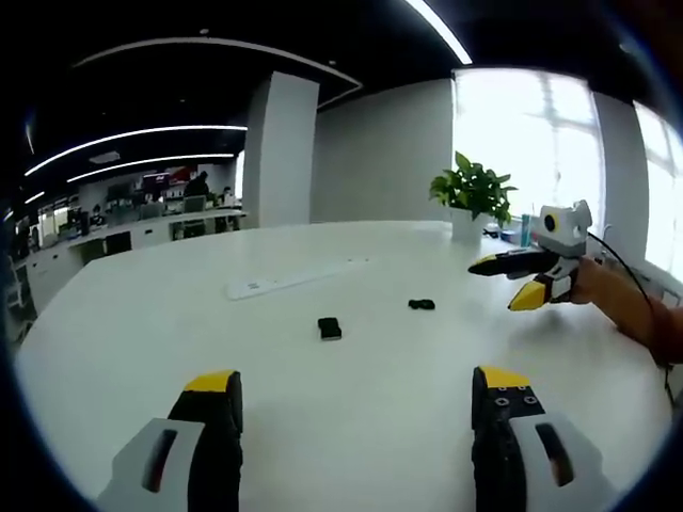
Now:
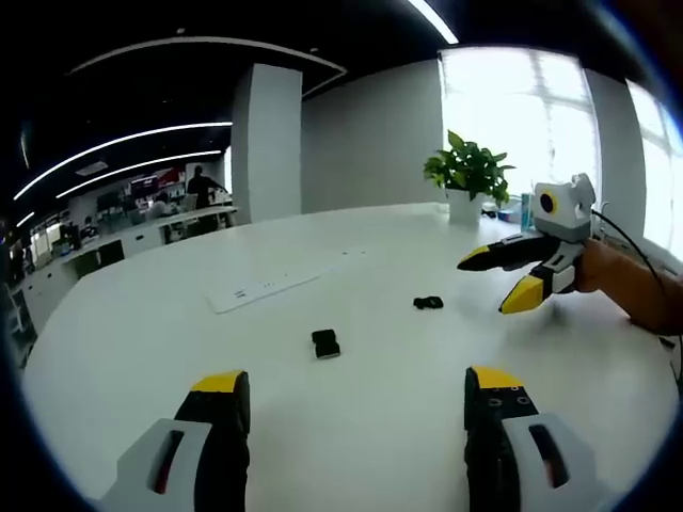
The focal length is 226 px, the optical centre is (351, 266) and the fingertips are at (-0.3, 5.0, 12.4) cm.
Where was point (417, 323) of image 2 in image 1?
[412, 321]
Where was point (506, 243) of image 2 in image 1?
[511, 254]
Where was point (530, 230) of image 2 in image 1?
[533, 246]
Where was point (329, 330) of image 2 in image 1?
[333, 318]
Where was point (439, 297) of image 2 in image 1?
[431, 300]
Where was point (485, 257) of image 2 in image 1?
[491, 264]
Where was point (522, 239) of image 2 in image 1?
[525, 252]
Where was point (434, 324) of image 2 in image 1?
[429, 324]
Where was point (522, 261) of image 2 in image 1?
[524, 271]
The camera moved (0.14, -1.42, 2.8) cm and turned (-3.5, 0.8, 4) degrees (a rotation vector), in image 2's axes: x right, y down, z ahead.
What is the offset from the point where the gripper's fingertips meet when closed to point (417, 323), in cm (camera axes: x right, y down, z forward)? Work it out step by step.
Match in image 1: (412, 321)
Lens distortion: small
Corrected for the turn = (412, 321) rotated by (3.5, -0.8, -4) degrees = (411, 302)
Parallax in y = 302 - 323 = -21 px
Pixels from centre = 302 - 266 = 36 px
Depth = (focal length * move down - pixels from centre * move ahead) / parallax = (226 * (-1.42) - 36 * 2.8) / (-21) = (-320.92 - 100.8) / (-21) = -421.72 / (-21) = 20.1 cm
Right of the camera: about 6.2 cm
Down from the camera: about 5.3 cm
Offset = (right, down, depth) - fingertips = (6.2, 5.3, 20.1) - (-0.3, 5.0, 12.4) = (6.5, 0.3, 7.7) cm
Is that point where the fingertips would close? no
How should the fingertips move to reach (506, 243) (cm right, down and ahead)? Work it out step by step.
Match in image 1: (511, 254)
Lens distortion: too large to triangulate
Depth by eye: about 21.8 cm
Right of the camera: about 18.1 cm
Down from the camera: about -2.7 cm
Offset = (right, down, depth) - fingertips = (18.1, -2.7, 21.8) - (-0.3, 5.0, 12.4) = (18.4, -7.7, 9.4) cm
Is that point where the fingertips would close? no
